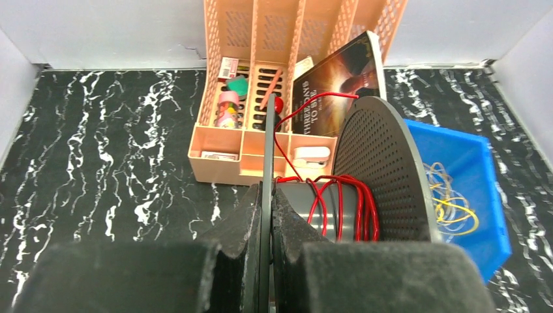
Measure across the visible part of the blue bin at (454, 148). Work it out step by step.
Real size: about 22.8 cm
Opposite edges: (445, 128), (498, 268)
Size in the image = sqrt((498 - 445)^2 + (268 - 128)^2) = 150 px
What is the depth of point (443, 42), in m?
0.698
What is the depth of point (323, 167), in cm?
52.5
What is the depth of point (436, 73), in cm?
73.0
